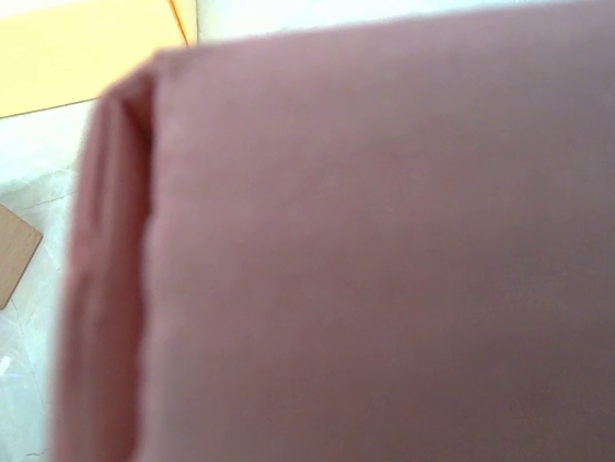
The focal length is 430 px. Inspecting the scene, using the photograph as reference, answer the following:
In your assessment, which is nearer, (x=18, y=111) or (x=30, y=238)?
(x=30, y=238)

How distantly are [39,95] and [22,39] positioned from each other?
2.6 centimetres

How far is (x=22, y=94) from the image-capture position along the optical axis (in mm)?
179

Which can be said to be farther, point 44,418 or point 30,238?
point 30,238

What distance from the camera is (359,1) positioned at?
19.7 centimetres

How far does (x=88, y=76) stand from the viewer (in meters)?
0.177

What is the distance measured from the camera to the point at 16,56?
0.543 ft

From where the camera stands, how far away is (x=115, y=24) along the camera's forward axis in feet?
0.530

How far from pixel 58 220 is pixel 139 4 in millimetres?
86

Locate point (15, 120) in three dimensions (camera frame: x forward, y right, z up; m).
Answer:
(0.186, -0.131, 0.050)

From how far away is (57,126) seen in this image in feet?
0.593

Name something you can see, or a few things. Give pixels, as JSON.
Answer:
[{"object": "pink sheet", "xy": [379, 251]}]

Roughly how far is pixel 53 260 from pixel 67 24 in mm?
89

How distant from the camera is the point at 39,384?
0.126 meters

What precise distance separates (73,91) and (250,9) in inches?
3.52

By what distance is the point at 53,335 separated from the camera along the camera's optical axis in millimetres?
134

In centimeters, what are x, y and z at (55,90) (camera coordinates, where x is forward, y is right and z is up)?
(18.0, -10.9, 6.1)
